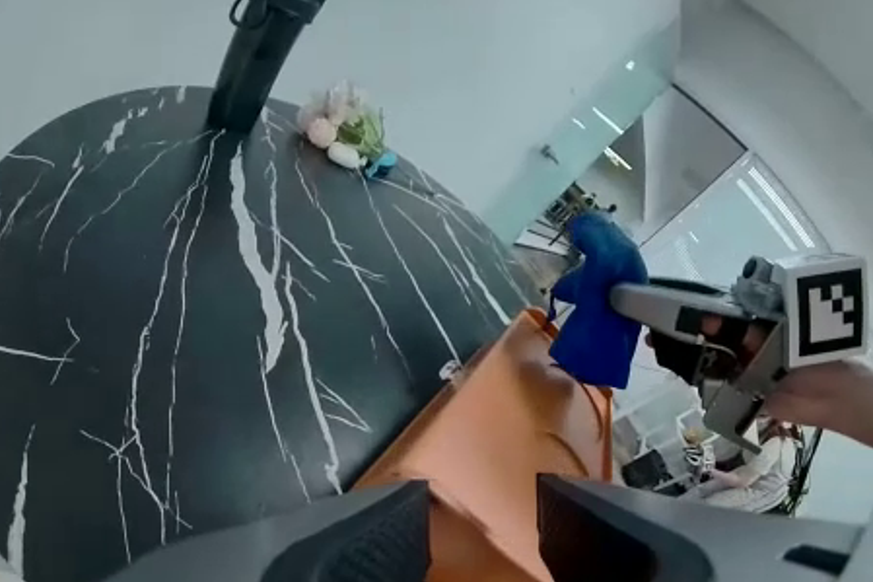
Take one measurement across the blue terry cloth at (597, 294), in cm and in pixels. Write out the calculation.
Physical size ≈ 14.1 cm
Opposite edges: (587, 382), (607, 219)
Size in the image = √((607 − 587)² + (382 − 219)²) = 164 px
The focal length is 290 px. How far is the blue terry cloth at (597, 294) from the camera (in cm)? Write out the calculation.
Distance from the camera = focal length × physical size / size in the image = 290 × 14.1 / 164 = 24.9 cm
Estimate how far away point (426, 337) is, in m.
0.29
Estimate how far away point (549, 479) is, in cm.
9.4
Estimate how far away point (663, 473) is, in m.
1.69
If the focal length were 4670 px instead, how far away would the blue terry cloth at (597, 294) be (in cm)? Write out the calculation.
Distance from the camera = focal length × physical size / size in the image = 4670 × 14.1 / 164 = 401.5 cm
